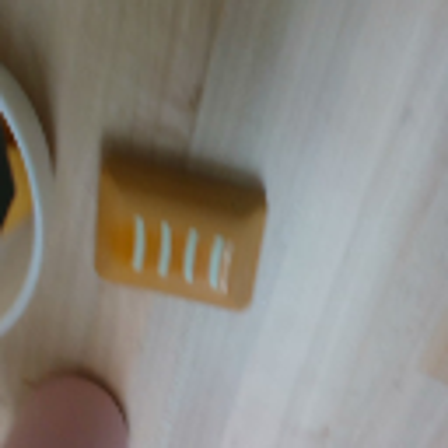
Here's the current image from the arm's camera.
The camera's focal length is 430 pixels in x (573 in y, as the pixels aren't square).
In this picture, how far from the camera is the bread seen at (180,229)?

22.6 centimeters

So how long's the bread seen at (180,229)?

8.7 centimeters

